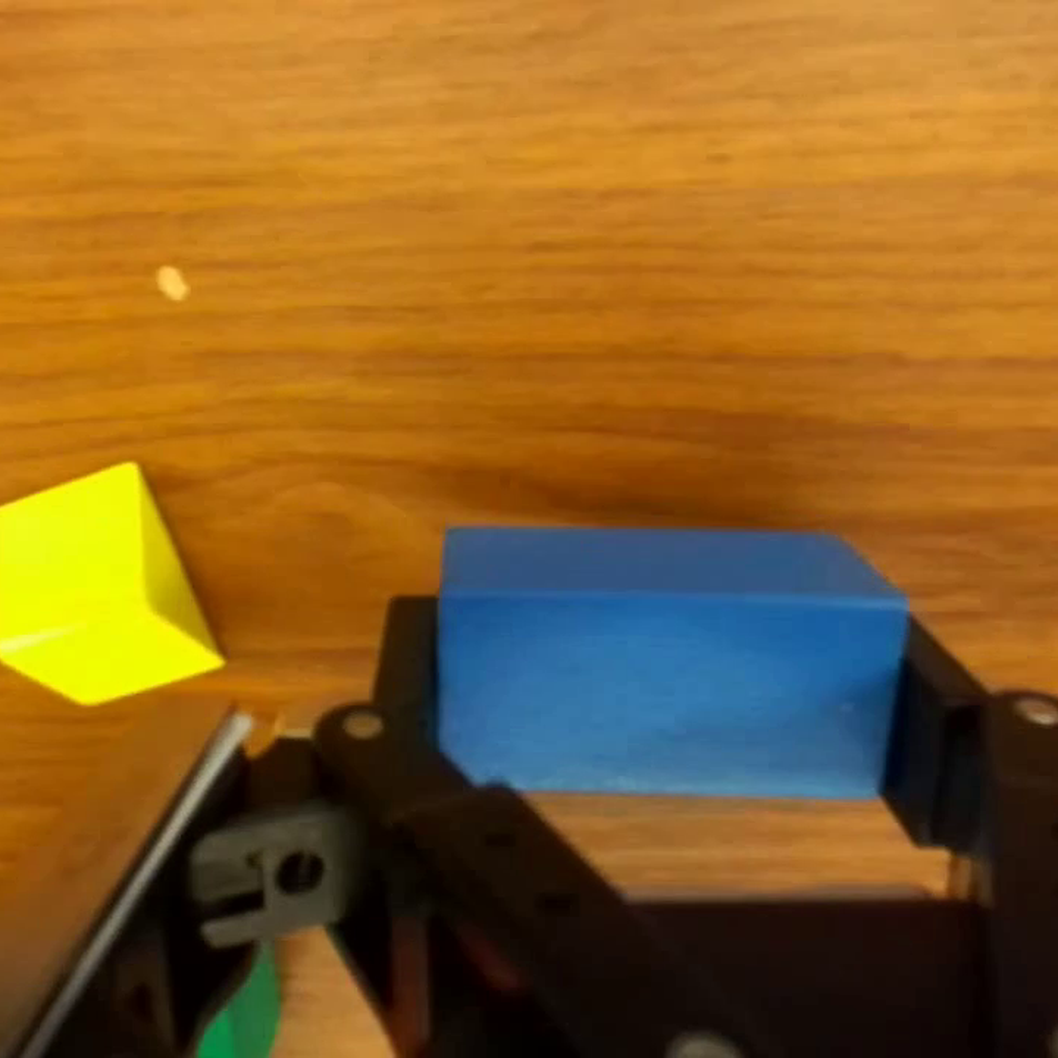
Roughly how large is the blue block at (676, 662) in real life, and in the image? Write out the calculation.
Physical size: about 6.1 cm
Opposite edges: (439, 657), (898, 667)
Apparent size = sqrt((898 - 439)^2 + (667 - 657)^2) = 459 px
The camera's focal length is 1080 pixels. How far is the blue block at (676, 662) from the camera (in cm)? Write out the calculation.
Depth = focal length * physical size / apparent size = 1080 * 6.1 / 459 = 14.4 cm
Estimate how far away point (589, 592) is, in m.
0.14
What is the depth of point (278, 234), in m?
0.18
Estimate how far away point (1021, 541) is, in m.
0.18
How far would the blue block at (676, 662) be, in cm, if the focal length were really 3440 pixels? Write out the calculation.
Depth = focal length * physical size / apparent size = 3440 * 6.1 / 459 = 45.7 cm
